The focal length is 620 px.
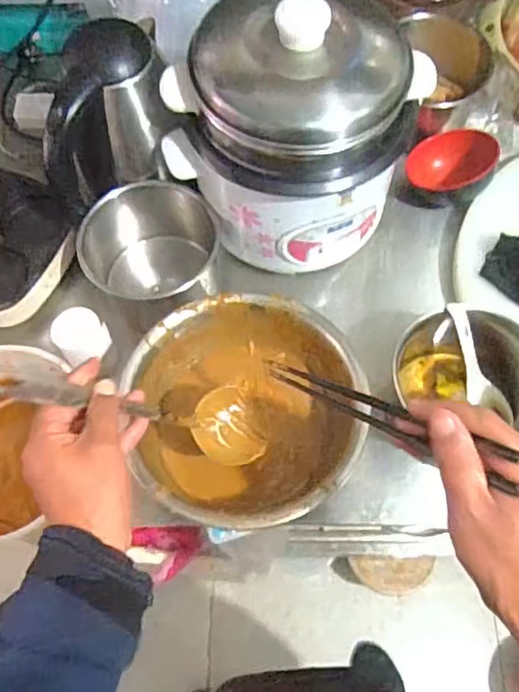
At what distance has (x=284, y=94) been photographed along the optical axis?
58.7cm

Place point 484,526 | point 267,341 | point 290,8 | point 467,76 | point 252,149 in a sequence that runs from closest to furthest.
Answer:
point 484,526, point 290,8, point 252,149, point 267,341, point 467,76

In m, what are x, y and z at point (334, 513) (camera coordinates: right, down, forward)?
(0.147, 0.329, 1.221)

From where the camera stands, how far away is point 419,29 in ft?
2.464

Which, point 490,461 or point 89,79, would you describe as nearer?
point 490,461

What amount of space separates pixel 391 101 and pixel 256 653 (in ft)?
3.750

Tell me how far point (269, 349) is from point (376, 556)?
70.9 cm

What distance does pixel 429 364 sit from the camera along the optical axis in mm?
717

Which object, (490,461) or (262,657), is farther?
(262,657)

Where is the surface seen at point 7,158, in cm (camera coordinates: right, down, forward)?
(-36.7, -27.3, 89.3)

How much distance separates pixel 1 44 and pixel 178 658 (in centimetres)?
116.2

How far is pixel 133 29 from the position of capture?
62.1 cm

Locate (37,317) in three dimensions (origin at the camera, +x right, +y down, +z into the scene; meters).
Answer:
(-0.271, -0.034, 0.750)

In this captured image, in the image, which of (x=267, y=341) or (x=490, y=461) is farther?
(x=267, y=341)

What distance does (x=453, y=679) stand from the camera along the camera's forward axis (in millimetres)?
1256

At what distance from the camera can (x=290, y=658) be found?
1309 millimetres

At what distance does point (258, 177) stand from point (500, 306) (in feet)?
1.042

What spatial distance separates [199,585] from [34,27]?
1.076 m

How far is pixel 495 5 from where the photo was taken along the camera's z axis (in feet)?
2.658

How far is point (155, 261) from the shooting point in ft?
2.603

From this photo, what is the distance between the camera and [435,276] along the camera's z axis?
78.0cm

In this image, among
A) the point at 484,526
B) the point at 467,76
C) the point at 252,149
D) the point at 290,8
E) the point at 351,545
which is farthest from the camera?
the point at 351,545

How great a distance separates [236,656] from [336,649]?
212 millimetres
